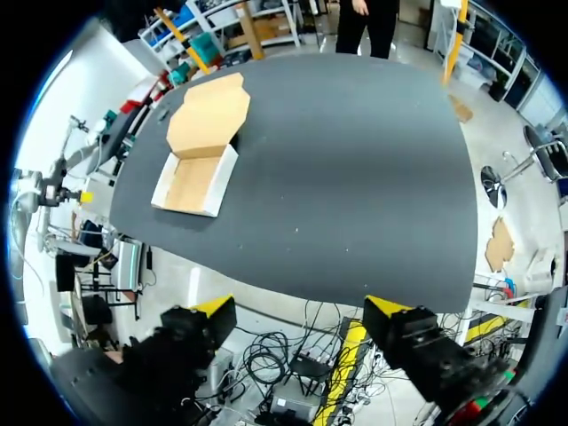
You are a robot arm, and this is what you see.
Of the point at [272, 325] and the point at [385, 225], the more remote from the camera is the point at [272, 325].
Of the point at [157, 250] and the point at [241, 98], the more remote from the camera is the point at [157, 250].
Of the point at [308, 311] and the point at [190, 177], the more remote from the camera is the point at [308, 311].
